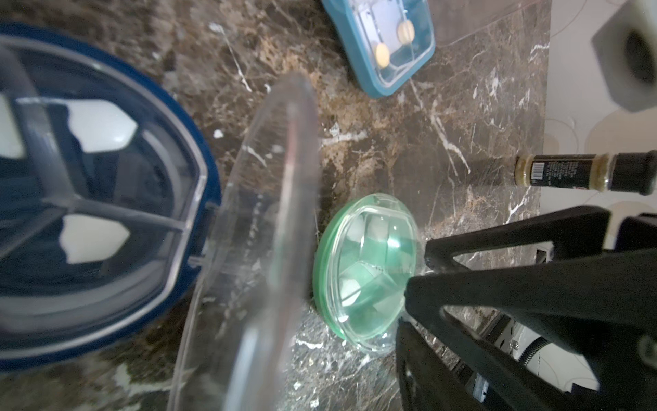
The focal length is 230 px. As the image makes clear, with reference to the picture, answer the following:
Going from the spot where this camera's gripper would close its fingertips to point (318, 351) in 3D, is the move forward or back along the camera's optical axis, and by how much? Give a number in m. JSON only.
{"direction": "forward", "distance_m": 0.034}

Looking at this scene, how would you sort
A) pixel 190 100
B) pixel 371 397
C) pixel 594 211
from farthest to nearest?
pixel 371 397, pixel 594 211, pixel 190 100

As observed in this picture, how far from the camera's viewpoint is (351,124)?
5.09 inches

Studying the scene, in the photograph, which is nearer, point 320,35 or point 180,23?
point 180,23

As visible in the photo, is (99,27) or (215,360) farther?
(215,360)

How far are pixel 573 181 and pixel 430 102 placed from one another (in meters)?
0.22

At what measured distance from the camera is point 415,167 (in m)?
0.17

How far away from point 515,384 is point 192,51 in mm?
142

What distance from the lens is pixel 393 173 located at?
15.5 centimetres

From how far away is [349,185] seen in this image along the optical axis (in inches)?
5.23

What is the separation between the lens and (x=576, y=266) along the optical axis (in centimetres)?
6.8

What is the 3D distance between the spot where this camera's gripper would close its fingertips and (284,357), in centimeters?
3.7

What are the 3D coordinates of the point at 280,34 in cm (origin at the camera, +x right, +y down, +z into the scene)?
(-2.0, -7.1, 10.1)

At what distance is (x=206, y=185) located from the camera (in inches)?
3.38

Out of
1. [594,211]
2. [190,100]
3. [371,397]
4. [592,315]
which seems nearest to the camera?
[592,315]

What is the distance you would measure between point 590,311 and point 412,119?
130mm

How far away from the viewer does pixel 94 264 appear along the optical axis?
6.6 centimetres

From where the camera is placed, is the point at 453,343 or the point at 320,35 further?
the point at 320,35

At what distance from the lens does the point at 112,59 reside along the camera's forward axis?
0.07 metres

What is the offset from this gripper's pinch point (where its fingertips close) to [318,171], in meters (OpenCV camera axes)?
(-0.004, -0.067, 0.024)

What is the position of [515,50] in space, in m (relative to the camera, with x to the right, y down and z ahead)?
(0.223, -0.170, 0.268)

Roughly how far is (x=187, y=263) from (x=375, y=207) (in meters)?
0.09

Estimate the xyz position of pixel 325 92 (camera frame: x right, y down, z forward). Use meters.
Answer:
(0.000, -0.054, 0.118)

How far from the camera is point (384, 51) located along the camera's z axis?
0.13 metres

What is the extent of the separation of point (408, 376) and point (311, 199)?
0.08m

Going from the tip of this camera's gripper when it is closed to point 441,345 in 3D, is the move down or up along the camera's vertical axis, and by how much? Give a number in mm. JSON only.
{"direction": "down", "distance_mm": 75}

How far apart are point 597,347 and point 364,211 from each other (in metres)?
0.12
